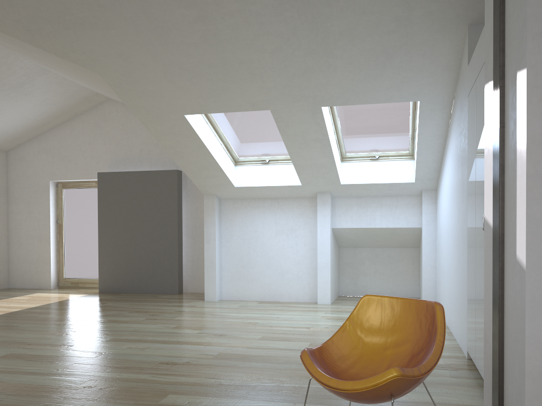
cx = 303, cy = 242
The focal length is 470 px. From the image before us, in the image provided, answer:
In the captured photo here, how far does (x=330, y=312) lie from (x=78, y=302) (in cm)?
412

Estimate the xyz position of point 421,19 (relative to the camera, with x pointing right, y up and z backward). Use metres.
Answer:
(0.99, 1.88, -3.96)

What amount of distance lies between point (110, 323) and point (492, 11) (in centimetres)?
524

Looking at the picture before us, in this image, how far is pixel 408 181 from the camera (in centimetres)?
669

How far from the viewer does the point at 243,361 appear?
3.99 m

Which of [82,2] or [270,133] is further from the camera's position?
[270,133]

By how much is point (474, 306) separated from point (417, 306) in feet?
4.07

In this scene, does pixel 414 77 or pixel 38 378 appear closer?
pixel 38 378

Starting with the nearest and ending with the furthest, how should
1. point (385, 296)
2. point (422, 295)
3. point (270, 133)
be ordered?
1. point (385, 296)
2. point (270, 133)
3. point (422, 295)

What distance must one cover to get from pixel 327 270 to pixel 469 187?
3556mm

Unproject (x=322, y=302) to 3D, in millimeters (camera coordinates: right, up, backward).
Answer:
(285, -932, -7204)

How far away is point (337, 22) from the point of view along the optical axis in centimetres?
406

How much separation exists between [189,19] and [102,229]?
5608 millimetres

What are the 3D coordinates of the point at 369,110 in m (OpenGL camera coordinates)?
(0.82, 1.63, -5.82)

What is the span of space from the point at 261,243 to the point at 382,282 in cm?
217

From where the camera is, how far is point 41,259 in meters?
9.37

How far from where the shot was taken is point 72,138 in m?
9.18

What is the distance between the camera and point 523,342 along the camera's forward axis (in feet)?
5.22

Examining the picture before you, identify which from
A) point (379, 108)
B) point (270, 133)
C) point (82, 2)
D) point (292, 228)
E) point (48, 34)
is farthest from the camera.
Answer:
point (292, 228)

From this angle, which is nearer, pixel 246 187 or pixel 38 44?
pixel 38 44

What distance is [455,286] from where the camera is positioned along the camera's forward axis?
477cm

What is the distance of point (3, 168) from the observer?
941 centimetres

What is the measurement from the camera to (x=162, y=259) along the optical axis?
849 centimetres
